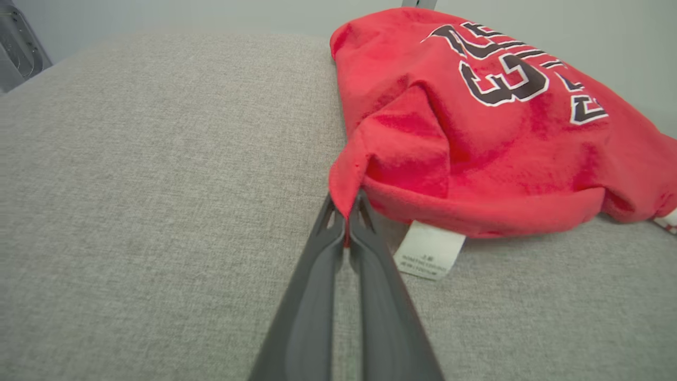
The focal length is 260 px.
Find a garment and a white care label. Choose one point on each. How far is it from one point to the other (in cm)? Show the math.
Garment: pixel (499, 147), depth ≈ 17.2 cm
White care label: pixel (429, 250), depth ≈ 12.2 cm
Gap across the image ≈ 8.6 cm
Depth gap = 17.2 - 12.2 = 5.0 cm
Total distance = sqrt(gap across the image^2 + depth gap^2) = sqrt(8.6^2 + 5.0^2) = 9.9 cm
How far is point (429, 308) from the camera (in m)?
0.123
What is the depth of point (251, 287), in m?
0.118
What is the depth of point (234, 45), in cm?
28.0
